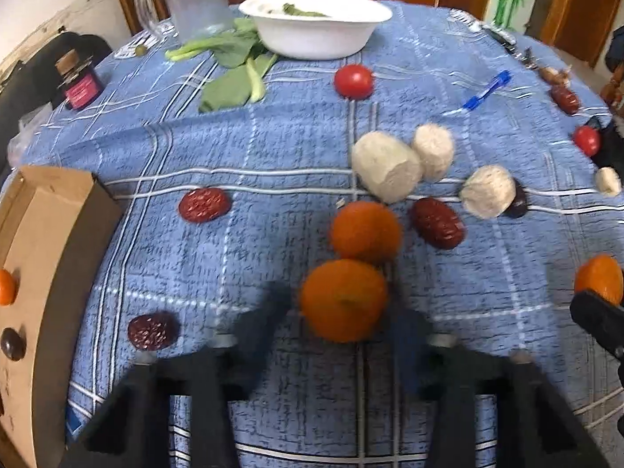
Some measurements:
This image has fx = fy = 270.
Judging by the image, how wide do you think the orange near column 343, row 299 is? 3.4 centimeters.
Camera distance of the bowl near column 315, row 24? 18.4 centimeters.
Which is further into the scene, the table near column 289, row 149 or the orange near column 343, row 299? The table.
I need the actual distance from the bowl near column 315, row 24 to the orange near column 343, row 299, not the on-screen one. 20.8 centimeters.
